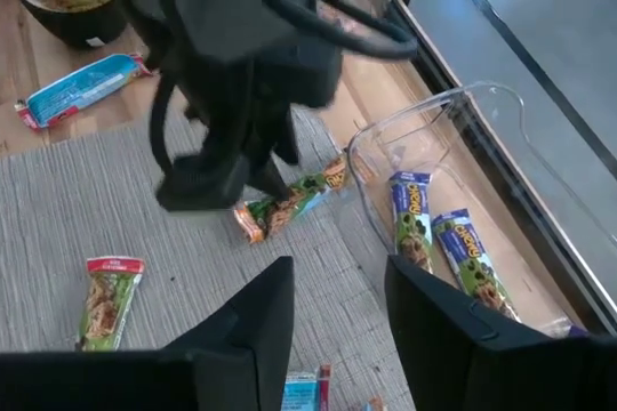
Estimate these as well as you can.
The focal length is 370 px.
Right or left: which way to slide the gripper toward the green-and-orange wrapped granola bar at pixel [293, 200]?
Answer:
Left
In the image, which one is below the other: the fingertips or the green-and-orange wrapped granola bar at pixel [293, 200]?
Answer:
The fingertips
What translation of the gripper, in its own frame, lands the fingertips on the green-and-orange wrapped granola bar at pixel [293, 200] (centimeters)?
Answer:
2.0cm to the left, 6.0cm down, 23.1cm forward
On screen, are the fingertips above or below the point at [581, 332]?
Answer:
Above
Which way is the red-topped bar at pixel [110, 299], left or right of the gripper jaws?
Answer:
Left
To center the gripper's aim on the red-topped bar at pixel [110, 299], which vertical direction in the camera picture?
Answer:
Down
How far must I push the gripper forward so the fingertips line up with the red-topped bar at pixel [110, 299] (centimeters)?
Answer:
14.9cm
